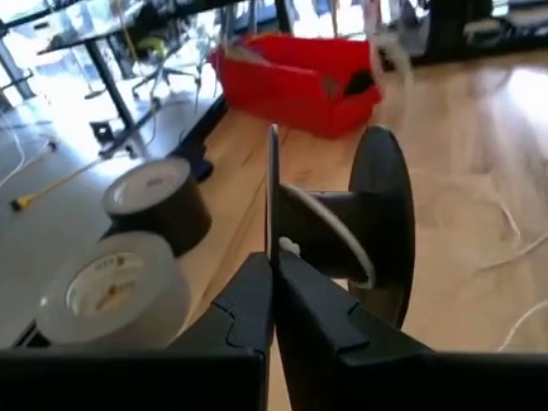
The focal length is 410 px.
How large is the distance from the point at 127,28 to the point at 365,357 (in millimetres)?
2583

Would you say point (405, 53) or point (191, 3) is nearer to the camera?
point (405, 53)

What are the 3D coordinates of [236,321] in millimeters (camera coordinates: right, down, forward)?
(-6, 19, 66)

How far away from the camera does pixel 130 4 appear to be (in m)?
2.481

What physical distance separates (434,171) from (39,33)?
108.32 inches

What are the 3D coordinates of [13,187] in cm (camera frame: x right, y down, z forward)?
(-191.6, -13.0, 280.7)

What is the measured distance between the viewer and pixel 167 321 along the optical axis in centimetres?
35.2

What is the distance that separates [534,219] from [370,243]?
0.311m

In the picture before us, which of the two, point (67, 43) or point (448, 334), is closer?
point (448, 334)

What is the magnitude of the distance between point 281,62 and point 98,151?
263.2cm

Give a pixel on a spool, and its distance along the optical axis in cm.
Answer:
(385, 230), 13.8 cm

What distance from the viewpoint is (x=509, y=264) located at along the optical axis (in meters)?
0.348

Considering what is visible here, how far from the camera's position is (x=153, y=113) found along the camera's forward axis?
10.609ft

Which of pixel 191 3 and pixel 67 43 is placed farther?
pixel 67 43

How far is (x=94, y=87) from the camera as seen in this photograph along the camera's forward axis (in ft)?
11.842

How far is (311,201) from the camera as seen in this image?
0.134 meters

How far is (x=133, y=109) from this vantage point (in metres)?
3.355

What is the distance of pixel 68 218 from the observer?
2.238 metres
